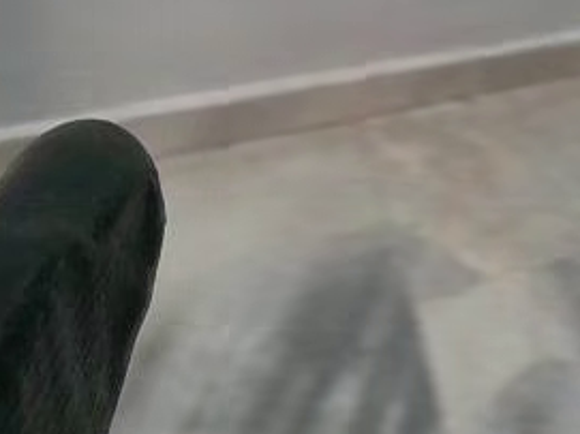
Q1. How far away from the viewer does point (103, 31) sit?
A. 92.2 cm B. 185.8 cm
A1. A

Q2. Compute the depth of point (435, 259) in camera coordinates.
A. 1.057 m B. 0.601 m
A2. A

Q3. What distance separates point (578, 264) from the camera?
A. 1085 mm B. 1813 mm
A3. A

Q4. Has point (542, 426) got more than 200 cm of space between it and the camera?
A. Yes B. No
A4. B

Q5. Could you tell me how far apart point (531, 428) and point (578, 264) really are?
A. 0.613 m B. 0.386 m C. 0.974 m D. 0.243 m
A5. D

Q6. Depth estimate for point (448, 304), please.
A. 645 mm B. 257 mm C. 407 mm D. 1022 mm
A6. D

